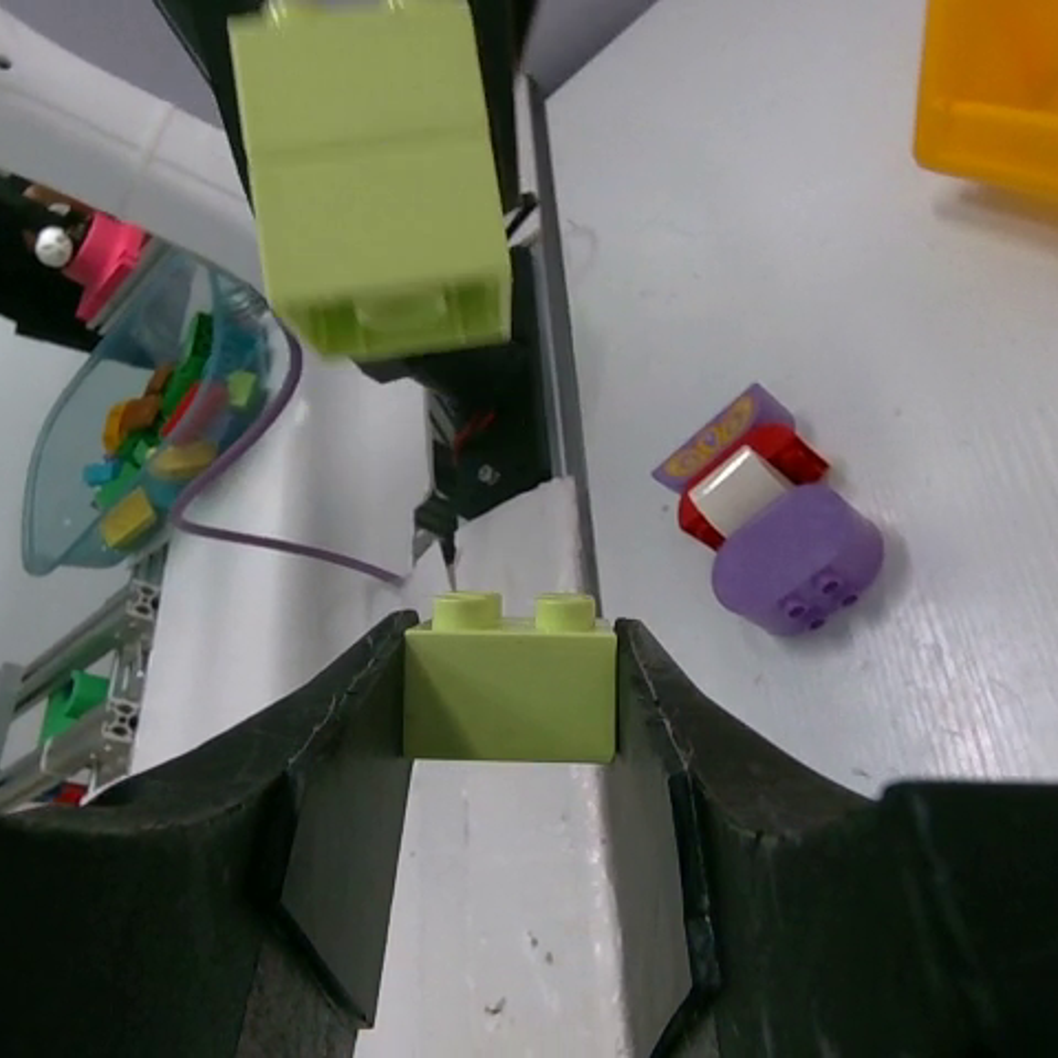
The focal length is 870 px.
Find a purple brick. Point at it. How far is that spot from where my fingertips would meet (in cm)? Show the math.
Where the fingertips would meet: at (515, 632), depth ~ 14.9 cm
Purple brick: at (805, 556), depth ~ 33.1 cm
Ahead = object depth - fingertip depth = 33.1 - 14.9 = 18.2 cm
Right of the fingertips ~ 10.5 cm
Down from the fingertips ~ -0.6 cm
Total distance = sqrt(ahead**2 + right**2 + down**2) = sqrt(18.2**2 + 10.5**2 + (-0.6)**2) = 21.0 cm
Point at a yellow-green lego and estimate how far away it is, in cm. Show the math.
Location: (364, 122)
Opposite edges: (251, 192), (493, 157)
Apparent size = sqrt((493 - 251)**2 + (192 - 157)**2) = 245 px
Physical size ~ 3.2 cm
Distance = focal length * physical size / apparent size = 870 * 3.2 / 245 = 11.4 cm
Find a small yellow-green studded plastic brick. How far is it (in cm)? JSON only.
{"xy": [501, 688], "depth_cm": 12.7}
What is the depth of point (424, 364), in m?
0.516
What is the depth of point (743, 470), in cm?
35.1
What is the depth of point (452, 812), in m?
0.454
